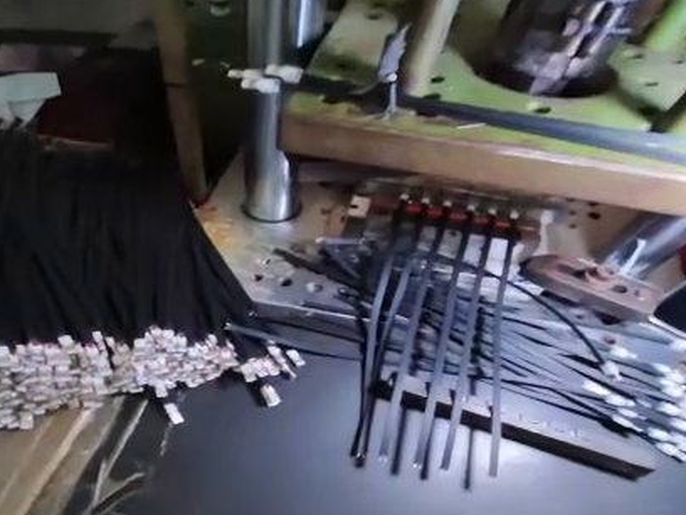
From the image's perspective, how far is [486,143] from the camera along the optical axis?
0.290m

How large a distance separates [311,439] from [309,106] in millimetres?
258

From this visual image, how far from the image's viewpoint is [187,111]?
1.430ft

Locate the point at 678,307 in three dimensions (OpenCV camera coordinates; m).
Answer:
(0.268, 0.059, 0.448)

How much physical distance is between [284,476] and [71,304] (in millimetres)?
198

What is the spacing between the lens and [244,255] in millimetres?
452

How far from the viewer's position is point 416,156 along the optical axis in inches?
11.60

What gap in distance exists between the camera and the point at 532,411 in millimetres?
350

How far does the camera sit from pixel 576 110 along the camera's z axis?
1.084 ft

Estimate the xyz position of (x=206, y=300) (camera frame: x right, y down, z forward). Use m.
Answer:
(-0.102, 0.043, 0.377)

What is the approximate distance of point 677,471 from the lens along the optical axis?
34.4 centimetres

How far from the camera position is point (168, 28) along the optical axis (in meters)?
0.367

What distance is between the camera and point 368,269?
43.8 centimetres

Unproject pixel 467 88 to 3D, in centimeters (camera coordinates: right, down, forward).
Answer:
(6.7, -12.0, 33.7)
